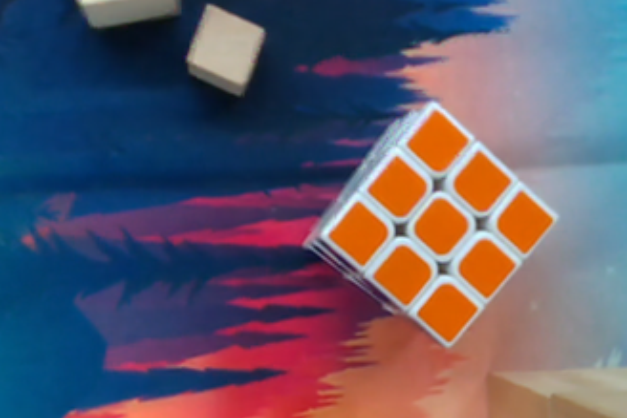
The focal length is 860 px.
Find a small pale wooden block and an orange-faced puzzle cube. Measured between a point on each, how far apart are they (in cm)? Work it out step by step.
Small pale wooden block: at (226, 46), depth ≈ 28.6 cm
Orange-faced puzzle cube: at (431, 229), depth ≈ 26.7 cm
Offset across the image ≈ 9.1 cm
Depth offset = 28.6 − 26.7 = 1.9 cm
Distance = √(offset across the image² + depth offset²) = √(9.1² + 1.9²) = 9.3 cm
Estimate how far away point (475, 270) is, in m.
0.270
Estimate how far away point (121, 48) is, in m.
0.299
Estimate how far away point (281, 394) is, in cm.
32.1
